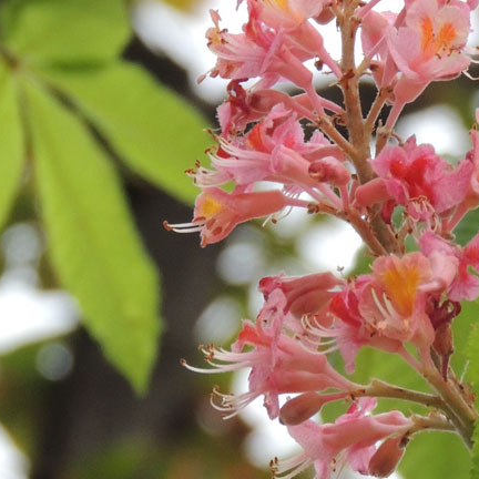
In camera coordinates, the pink flower at pixel (344, 444) has a depth of 56 centimeters.
The spot at (385, 314) is at a depth of 53 centimeters.
The z-distance from the camera to the spot at (279, 54) is 55 centimeters.
